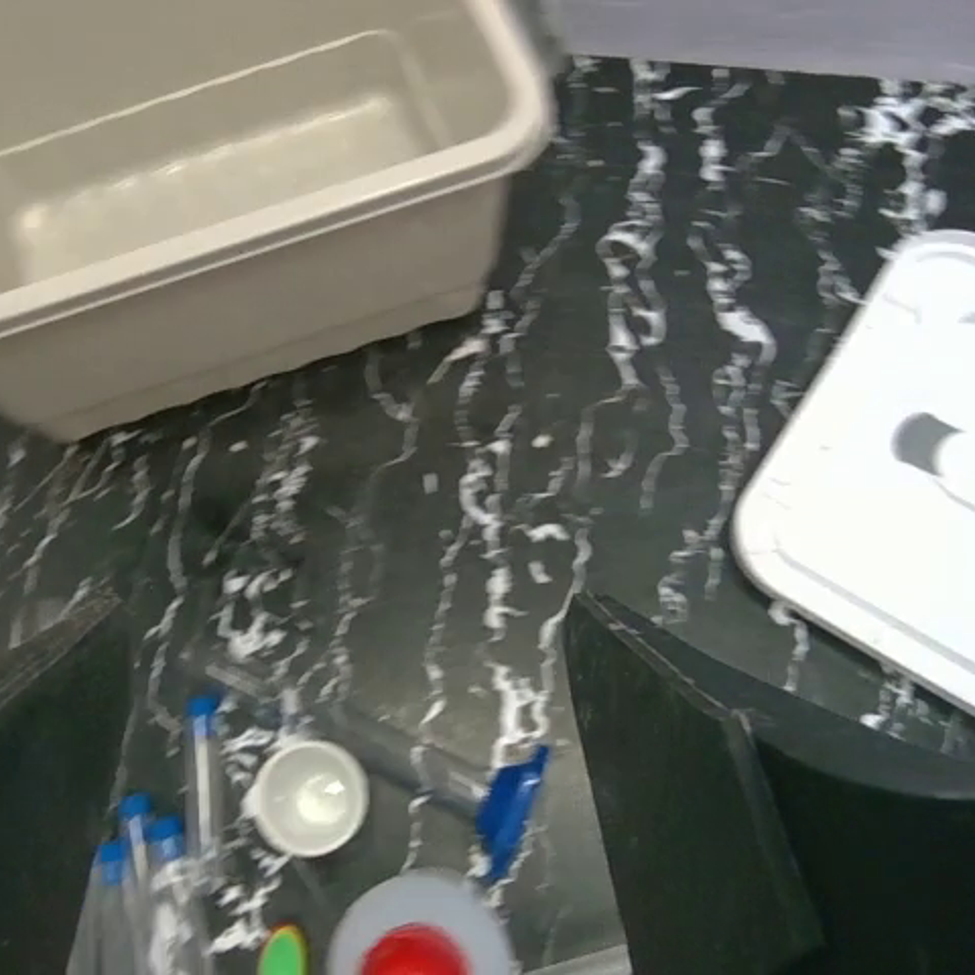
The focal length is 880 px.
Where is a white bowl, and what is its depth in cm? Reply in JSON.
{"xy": [309, 783], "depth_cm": 36.2}
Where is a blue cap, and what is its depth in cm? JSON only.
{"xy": [508, 807], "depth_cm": 33.8}
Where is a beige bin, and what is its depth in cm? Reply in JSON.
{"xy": [167, 191], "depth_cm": 51.9}
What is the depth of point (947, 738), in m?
0.370
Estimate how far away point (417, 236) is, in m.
0.377
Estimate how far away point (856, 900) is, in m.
0.065
